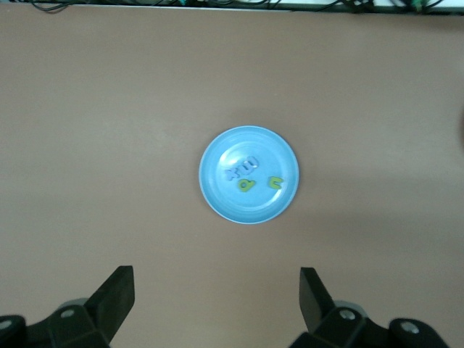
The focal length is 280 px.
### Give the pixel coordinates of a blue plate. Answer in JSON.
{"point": [246, 207]}

